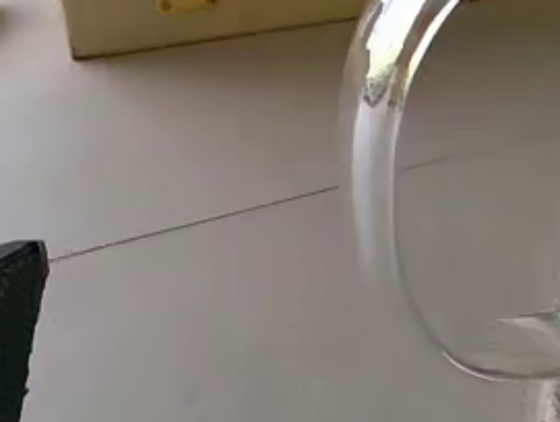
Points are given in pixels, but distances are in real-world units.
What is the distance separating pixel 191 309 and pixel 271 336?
0.02 m

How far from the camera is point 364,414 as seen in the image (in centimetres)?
15.4

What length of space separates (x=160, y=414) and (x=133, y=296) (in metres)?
0.04

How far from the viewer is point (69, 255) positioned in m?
0.21

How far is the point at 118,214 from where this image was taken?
0.733ft

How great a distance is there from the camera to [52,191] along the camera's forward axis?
9.31 inches

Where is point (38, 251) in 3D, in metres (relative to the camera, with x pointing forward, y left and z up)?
(0.099, 0.030, -0.005)

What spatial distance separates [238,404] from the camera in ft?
0.51

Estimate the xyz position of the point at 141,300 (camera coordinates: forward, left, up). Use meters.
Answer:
(0.186, 0.032, -0.021)

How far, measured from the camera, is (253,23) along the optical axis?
1.136 ft

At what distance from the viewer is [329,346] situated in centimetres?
17.1

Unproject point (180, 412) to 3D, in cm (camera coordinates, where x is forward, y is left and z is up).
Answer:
(15.5, 1.9, -3.9)

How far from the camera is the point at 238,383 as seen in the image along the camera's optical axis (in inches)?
6.37

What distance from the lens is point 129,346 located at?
0.17 metres
